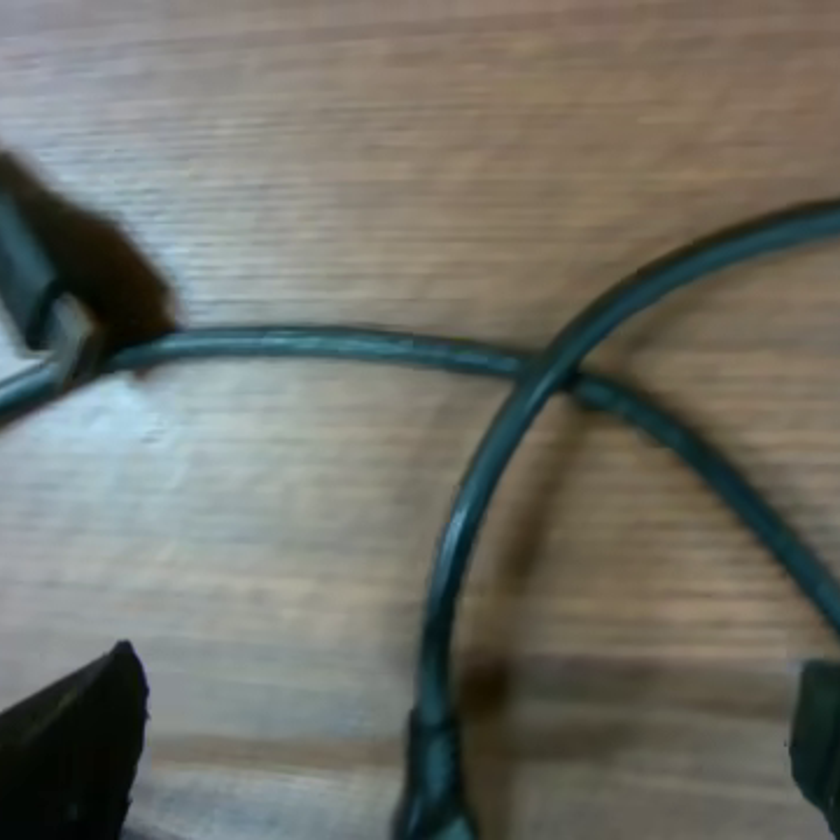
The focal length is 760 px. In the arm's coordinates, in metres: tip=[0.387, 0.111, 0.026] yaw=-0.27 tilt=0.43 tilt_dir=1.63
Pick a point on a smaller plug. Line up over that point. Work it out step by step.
Smaller plug: at (8, 234)
Where the gripper would land: (513, 612)
Gap right in the image ≈ -0.088 m
Gap up in the image ≈ 0.066 m
Image right, in the arm's axes = (cos(yaw), sin(yaw)) = (cos(-0.27), sin(-0.27)) = (0.964, -0.267)
Image up, in the arm's axes = (-sin(yaw), cos(yaw)) = (0.267, 0.964)
Move = gap right × image right + gap up × image up = -0.088 × (0.964, -0.267) + 0.066 × (0.267, 0.964) = (-0.067, 0.087) m
Goal = tip + move = (0.387, 0.111) + (-0.067, 0.087) = (0.320, 0.198) m
Length of the move = √((-0.067)² + 0.087²) = 0.110 m
Lined up before the move (within 0.02 m)? 0.110 ≥ 0.02, so no
